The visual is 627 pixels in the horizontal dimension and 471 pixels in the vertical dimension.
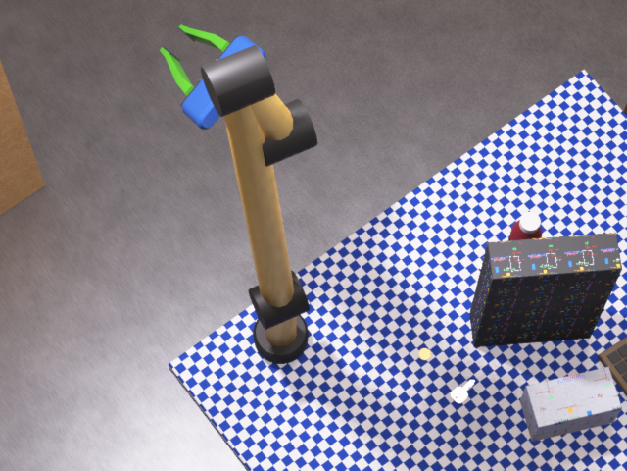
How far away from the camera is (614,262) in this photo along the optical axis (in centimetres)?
232.9

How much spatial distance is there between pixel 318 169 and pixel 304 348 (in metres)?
0.934

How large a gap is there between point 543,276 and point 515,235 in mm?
221

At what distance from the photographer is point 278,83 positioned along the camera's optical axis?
352.9cm

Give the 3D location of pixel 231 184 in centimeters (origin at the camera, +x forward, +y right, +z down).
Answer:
(344.1, -16.8, -10.3)

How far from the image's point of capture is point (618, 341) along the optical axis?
258.3 cm

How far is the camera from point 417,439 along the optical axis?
253.6cm

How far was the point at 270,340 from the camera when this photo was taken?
8.352 ft

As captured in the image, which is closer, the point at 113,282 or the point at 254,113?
the point at 254,113

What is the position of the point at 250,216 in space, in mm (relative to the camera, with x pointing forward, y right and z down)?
(2208, -83, -25)

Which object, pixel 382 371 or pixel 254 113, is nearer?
pixel 254 113

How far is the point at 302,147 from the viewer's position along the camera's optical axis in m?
2.098

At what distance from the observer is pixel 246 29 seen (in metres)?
3.579

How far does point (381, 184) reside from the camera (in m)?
3.441

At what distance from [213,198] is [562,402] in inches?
45.54

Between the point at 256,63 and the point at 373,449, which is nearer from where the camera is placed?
the point at 256,63

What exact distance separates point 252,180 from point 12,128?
1149 mm
